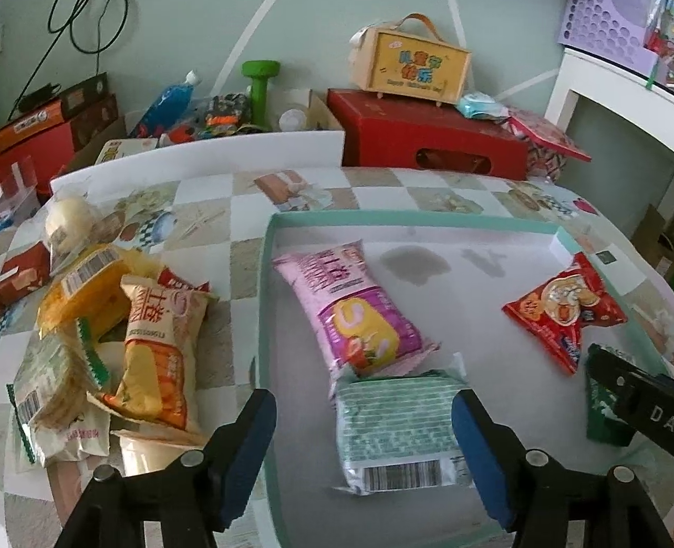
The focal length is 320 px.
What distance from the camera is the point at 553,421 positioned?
151 millimetres

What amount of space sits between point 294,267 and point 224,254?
0.083 meters

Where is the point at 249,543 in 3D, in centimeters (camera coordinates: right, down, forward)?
(-4.3, 11.9, 10.4)

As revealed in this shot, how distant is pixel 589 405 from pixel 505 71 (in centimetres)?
78.2

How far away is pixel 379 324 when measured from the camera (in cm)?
15.8

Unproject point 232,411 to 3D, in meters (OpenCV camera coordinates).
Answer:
(-0.057, 0.071, 0.155)

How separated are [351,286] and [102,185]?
14.20 inches

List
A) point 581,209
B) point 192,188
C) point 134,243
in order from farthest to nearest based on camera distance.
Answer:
point 581,209 → point 192,188 → point 134,243

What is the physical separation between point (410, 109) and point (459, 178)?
21.2 cm

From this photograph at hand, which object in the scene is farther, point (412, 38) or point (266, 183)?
point (412, 38)

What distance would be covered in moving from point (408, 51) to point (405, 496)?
633 millimetres

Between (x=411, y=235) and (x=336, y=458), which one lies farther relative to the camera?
(x=411, y=235)

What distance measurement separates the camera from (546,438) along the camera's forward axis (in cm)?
14.4

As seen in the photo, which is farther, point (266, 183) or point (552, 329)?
point (266, 183)

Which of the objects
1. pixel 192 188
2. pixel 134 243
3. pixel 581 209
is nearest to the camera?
pixel 134 243

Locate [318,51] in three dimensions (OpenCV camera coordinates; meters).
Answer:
(-0.046, -0.448, 0.535)

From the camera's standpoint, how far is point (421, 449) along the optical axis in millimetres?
114

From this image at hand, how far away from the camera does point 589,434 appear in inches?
5.55

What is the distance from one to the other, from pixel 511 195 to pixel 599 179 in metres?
0.921

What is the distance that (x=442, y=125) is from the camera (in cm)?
45.1

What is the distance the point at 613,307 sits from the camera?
0.162 metres

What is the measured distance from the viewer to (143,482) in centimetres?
6.1

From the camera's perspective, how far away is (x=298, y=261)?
0.644 ft
